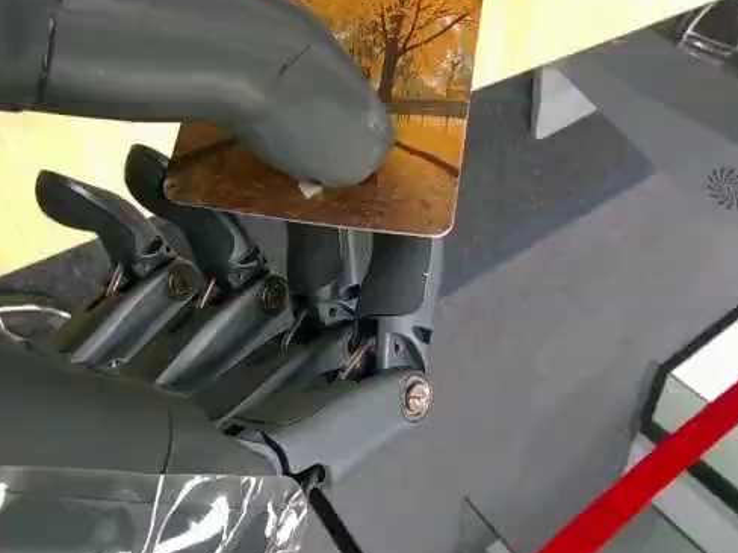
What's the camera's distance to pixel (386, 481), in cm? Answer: 224.0 cm.
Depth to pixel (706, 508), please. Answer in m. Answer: 3.445 m.
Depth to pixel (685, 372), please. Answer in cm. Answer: 312.4 cm.
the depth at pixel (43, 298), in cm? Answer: 116.3 cm.
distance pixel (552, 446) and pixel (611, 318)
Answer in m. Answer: 0.717 m.
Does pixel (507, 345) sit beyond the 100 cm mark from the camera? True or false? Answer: True.
